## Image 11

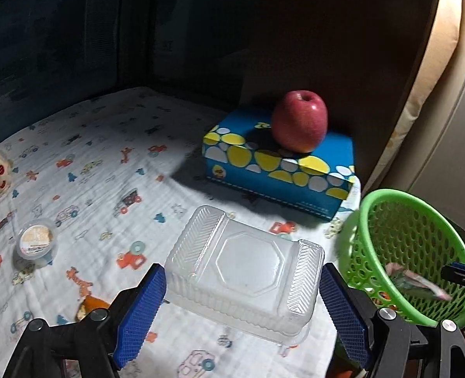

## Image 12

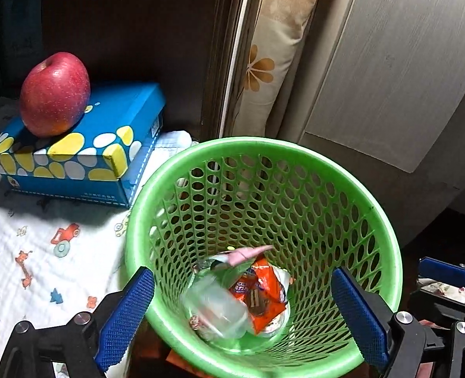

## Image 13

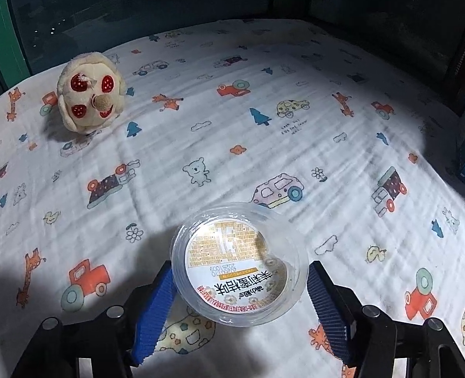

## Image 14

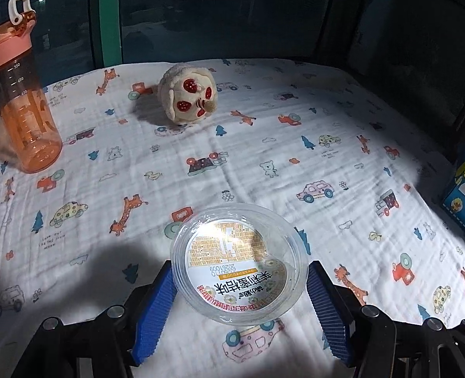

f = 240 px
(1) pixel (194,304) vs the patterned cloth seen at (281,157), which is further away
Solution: Looks like the patterned cloth seen at (281,157).
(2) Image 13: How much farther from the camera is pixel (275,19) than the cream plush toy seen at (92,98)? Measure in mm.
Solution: 260mm.
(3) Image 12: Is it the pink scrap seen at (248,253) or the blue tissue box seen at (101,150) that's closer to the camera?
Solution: Closer: the blue tissue box
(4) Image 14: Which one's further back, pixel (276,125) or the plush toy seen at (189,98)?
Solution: That would be pixel (276,125).
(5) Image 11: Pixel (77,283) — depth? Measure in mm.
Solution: It's about 231mm away.
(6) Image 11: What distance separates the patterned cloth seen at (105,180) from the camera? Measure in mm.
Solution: It's roughly 373mm from the lens.
